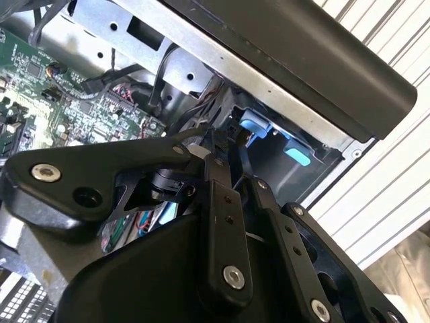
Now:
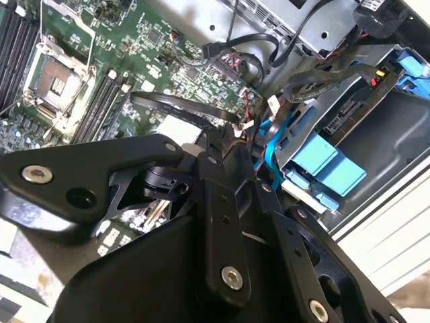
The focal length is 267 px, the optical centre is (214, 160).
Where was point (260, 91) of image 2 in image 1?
[164, 118]
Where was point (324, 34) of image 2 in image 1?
[190, 75]
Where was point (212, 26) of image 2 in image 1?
[100, 53]
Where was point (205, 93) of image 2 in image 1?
[105, 126]
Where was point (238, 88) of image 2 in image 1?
[139, 118]
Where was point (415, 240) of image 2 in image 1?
[346, 247]
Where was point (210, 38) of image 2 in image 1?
[100, 66]
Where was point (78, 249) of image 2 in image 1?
on the gripper
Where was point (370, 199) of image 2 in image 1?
hidden
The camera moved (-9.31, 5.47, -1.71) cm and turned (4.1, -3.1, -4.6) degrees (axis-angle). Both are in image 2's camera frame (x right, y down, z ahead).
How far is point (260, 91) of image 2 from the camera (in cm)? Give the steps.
Same point in image 1: (164, 118)
Lens distortion: small
Without the rotation = (164, 118) rotated by (-4.1, 3.1, 4.6) degrees = (182, 134)
Shift in x = 182 - 260 = -78 px
Pixels from centre = 182 - 214 = -32 px
Depth = (focal length * move right - pixels from centre * move ahead) / shift = (267 * (-9.31) - (-32) * (-1.71)) / (-78) = (-2485.77 - 54.72) / (-78) = -2540.49 / (-78) = 32.6 cm
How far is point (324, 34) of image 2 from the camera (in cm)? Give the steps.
Same point in image 1: (190, 75)
Lens distortion: small
Without the rotation = (190, 75) rotated by (-4.1, 3.1, 4.6) degrees = (211, 95)
Shift in x = 211 - 324 = -113 px
Pixels from centre = 211 - 214 = -3 px
Depth = (focal length * move right - pixels from centre * move ahead) / shift = (267 * (-9.31) - (-3) * (-1.71)) / (-113) = (-2485.77 - 5.13) / (-113) = -2490.9 / (-113) = 22.0 cm
